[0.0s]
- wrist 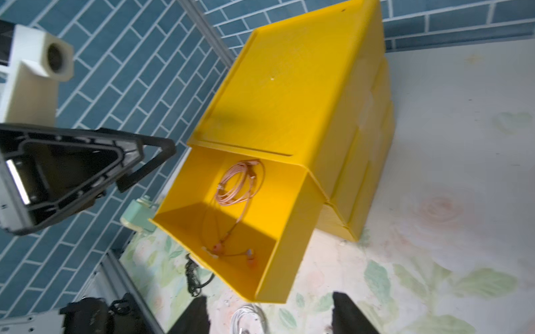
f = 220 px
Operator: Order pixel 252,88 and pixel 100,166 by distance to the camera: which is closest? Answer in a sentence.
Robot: Checking pixel 252,88 against pixel 100,166, the one with less depth is pixel 100,166.
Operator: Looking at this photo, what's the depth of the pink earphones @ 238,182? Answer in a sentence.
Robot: From the look of it, the pink earphones @ 238,182 are 31.6 cm from the camera.
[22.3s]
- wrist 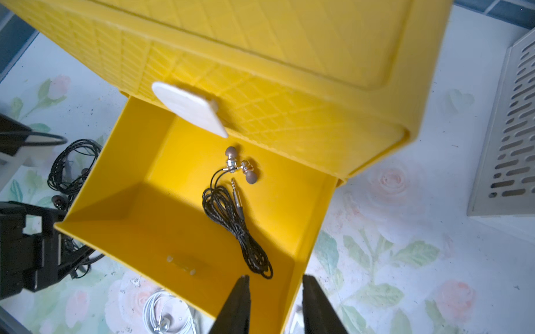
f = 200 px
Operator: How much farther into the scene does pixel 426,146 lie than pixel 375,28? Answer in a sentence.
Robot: The depth offset of pixel 426,146 relative to pixel 375,28 is 21.4 cm.
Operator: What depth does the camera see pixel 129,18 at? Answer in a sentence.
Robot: Relative to the camera, pixel 129,18 sits at a depth of 7.5 cm.
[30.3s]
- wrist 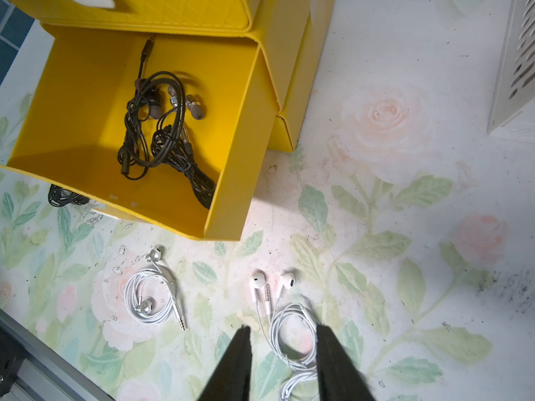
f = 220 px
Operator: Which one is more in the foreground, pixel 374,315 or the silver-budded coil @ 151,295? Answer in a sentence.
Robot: Looking at pixel 374,315 and the silver-budded coil @ 151,295, what sits nearer the lens is pixel 374,315.
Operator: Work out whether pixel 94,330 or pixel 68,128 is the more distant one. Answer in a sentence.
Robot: Between pixel 94,330 and pixel 68,128, the object deeper in the scene is pixel 94,330.
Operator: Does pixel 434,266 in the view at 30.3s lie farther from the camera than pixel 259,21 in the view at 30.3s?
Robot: Yes.
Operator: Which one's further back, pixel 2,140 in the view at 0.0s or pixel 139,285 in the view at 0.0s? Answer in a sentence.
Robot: Comparing how far pixel 2,140 in the view at 0.0s and pixel 139,285 in the view at 0.0s are from the camera, the farther is pixel 139,285 in the view at 0.0s.
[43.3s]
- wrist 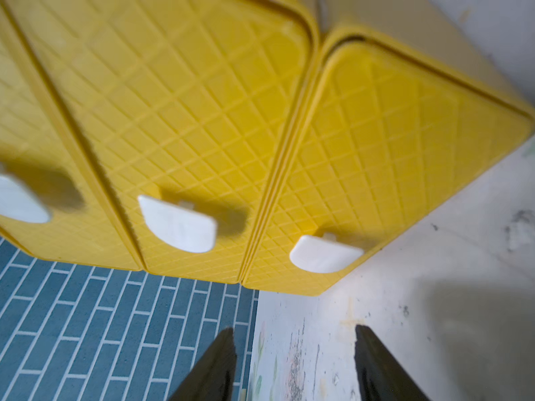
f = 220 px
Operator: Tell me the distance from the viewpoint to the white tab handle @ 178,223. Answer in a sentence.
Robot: The camera depth at the white tab handle @ 178,223 is 10.6 cm.
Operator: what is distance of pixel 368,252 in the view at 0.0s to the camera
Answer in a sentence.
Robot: In camera coordinates, pixel 368,252 in the view at 0.0s has a depth of 33.6 cm.
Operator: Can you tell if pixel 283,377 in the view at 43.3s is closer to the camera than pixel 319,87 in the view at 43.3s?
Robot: No.
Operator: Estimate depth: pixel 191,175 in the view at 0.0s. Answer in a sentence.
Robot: Seen from the camera, pixel 191,175 in the view at 0.0s lies at a depth of 31.1 cm.
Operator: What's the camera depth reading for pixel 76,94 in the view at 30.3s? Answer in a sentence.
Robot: Relative to the camera, pixel 76,94 in the view at 30.3s sits at a depth of 21.8 cm.
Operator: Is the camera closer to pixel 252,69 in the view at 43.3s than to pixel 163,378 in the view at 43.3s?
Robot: Yes.
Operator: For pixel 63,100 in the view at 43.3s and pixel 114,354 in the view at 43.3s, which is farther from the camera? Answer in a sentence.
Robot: Of pixel 63,100 in the view at 43.3s and pixel 114,354 in the view at 43.3s, the camera is farther from pixel 114,354 in the view at 43.3s.
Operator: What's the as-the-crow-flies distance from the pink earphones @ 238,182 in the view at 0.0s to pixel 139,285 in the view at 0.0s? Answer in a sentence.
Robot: Between the pink earphones @ 238,182 in the view at 0.0s and pixel 139,285 in the view at 0.0s, the distance is 44.4 cm.
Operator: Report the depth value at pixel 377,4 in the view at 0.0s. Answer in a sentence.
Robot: The estimated depth of pixel 377,4 in the view at 0.0s from the camera is 24.2 cm.
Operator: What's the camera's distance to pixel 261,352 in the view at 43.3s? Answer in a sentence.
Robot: Looking through the camera, pixel 261,352 in the view at 43.3s is about 40.2 cm away.
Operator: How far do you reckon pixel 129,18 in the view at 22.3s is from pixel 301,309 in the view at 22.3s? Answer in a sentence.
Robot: The distance of pixel 129,18 in the view at 22.3s from pixel 301,309 in the view at 22.3s is about 29.2 cm.
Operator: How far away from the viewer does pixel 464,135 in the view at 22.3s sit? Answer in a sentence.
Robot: The range from the camera to pixel 464,135 in the view at 22.3s is 27.9 cm.
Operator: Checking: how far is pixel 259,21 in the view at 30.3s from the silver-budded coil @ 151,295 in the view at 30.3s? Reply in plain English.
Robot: Straight-line distance, pixel 259,21 in the view at 30.3s to the silver-budded coil @ 151,295 in the view at 30.3s: 28.9 cm.
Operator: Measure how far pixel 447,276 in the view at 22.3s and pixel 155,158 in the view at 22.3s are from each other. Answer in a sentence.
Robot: Taking depth into account, pixel 447,276 in the view at 22.3s and pixel 155,158 in the view at 22.3s are 37.9 cm apart.
